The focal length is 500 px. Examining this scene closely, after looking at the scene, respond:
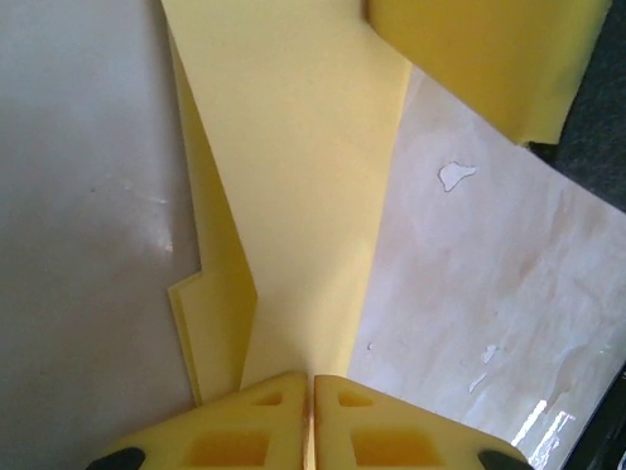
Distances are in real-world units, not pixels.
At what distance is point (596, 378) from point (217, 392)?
27.3 cm

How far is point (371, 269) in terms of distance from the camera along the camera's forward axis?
0.105 metres

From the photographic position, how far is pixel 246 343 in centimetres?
8.3

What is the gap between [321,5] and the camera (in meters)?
0.076

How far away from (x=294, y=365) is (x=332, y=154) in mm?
38

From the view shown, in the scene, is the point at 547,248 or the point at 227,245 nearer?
the point at 227,245

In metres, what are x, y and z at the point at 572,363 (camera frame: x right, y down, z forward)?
(0.123, 0.061, 0.237)

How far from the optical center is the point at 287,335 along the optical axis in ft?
0.288

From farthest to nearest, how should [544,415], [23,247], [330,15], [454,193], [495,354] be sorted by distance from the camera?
[544,415] > [495,354] > [454,193] > [330,15] > [23,247]

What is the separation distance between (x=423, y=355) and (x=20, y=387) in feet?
0.317

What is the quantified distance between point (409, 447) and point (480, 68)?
0.055 m

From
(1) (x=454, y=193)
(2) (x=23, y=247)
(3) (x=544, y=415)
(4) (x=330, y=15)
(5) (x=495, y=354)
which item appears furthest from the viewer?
(3) (x=544, y=415)

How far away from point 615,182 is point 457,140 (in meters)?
0.053

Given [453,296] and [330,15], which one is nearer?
[330,15]

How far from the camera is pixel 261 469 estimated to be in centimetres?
6.2

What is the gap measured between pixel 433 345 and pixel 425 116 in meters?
0.062

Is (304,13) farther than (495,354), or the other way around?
(495,354)

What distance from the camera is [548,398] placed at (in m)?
0.224

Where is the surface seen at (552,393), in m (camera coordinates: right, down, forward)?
(0.108, 0.071, 0.226)

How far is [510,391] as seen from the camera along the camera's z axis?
186 millimetres

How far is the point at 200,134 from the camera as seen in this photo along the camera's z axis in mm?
68

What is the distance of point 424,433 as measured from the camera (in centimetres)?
7.1

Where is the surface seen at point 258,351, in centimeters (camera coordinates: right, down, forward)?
(-0.9, 2.0, 8.5)
